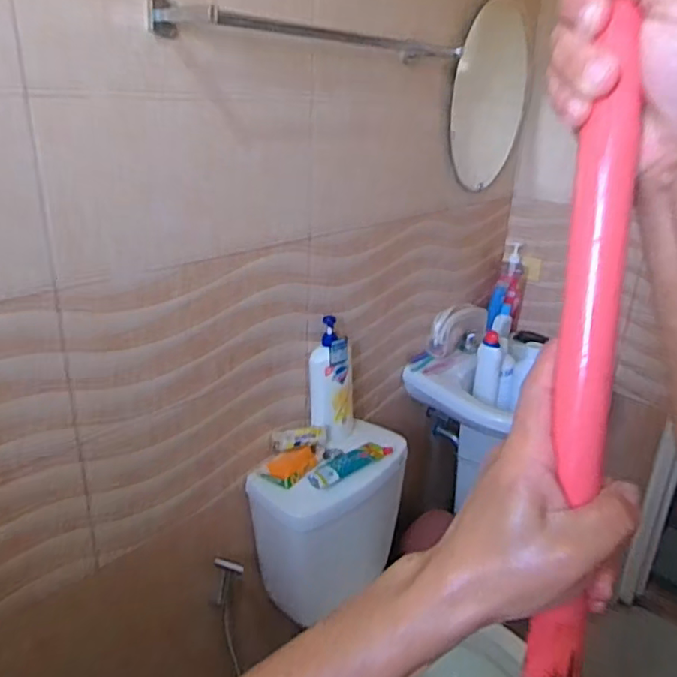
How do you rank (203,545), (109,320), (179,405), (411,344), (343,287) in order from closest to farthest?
(109,320), (179,405), (203,545), (343,287), (411,344)

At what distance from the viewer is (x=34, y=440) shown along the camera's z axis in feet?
2.834

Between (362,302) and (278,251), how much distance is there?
31.1cm

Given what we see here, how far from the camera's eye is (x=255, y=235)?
1.065m

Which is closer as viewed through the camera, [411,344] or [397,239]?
[397,239]

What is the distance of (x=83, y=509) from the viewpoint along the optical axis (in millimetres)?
967

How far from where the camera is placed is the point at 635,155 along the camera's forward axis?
0.256 meters

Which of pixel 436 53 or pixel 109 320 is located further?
pixel 436 53

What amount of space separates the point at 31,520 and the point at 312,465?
517 mm

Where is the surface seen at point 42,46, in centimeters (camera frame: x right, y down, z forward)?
(-36.0, -35.4, 71.8)

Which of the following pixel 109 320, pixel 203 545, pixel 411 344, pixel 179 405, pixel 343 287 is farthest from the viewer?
pixel 411 344

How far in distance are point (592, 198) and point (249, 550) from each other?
115.3cm

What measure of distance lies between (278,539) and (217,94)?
2.762 ft

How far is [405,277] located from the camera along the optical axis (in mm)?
1441

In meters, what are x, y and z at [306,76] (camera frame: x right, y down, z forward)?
(-0.056, -0.461, 1.039)

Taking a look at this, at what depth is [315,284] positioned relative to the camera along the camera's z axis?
1.225 meters

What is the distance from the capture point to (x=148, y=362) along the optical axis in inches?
37.97

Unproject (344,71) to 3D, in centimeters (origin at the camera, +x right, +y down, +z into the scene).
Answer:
(1.2, -50.2, 111.2)

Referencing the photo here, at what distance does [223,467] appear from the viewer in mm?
1159

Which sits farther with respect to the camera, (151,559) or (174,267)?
(151,559)

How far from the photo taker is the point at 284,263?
113.8 cm

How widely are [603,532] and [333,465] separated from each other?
3.233 ft

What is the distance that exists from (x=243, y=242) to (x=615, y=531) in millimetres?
883
